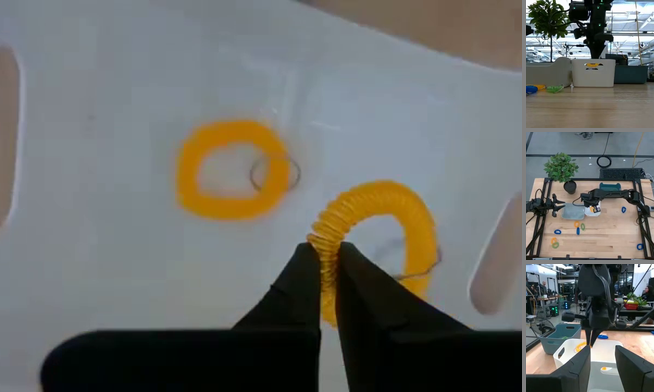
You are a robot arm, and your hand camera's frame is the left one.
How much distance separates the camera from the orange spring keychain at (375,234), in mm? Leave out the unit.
189
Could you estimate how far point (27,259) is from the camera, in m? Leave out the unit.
0.177
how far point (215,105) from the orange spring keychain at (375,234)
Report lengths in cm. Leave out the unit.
10.8
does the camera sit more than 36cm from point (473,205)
no
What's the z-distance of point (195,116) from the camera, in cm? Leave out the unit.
16.2
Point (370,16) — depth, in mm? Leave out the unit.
156
